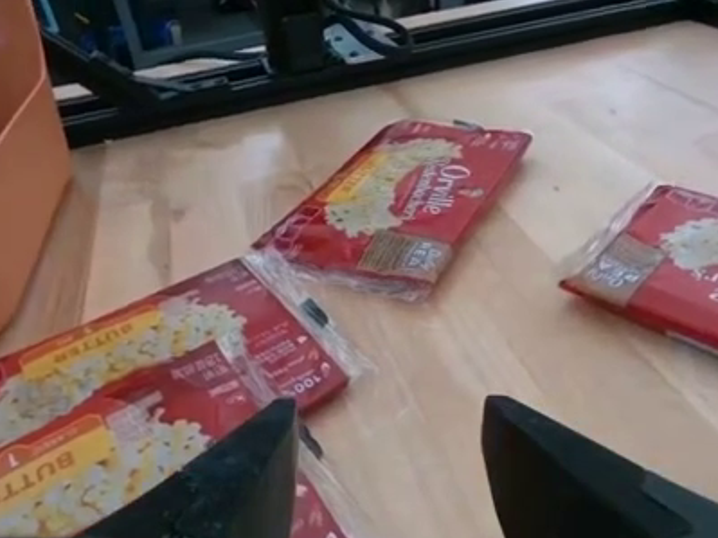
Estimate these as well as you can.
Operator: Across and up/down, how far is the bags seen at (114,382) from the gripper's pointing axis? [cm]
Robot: Left 9.8 cm / down 5.0 cm
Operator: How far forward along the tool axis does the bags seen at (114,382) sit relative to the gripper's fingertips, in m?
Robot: ~0.112 m
